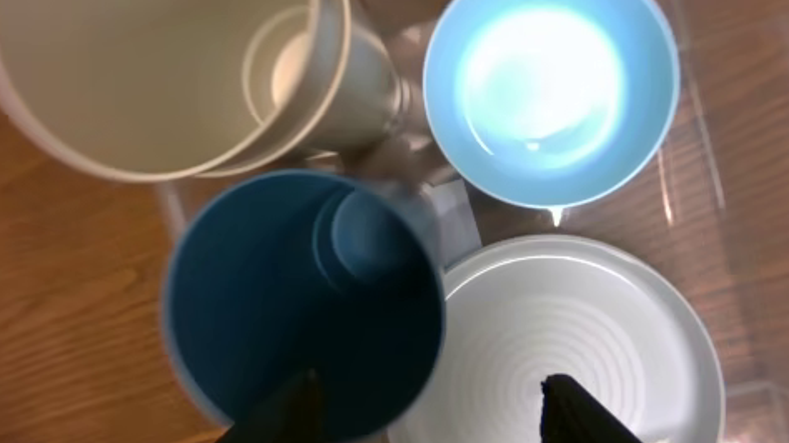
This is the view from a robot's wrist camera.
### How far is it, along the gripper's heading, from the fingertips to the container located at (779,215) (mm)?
212 mm

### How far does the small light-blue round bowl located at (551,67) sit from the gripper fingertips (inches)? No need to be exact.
9 in

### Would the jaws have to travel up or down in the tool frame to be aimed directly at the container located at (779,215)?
down

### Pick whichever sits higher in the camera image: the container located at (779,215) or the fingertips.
the container located at (779,215)

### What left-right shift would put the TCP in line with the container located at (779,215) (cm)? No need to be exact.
20 cm right

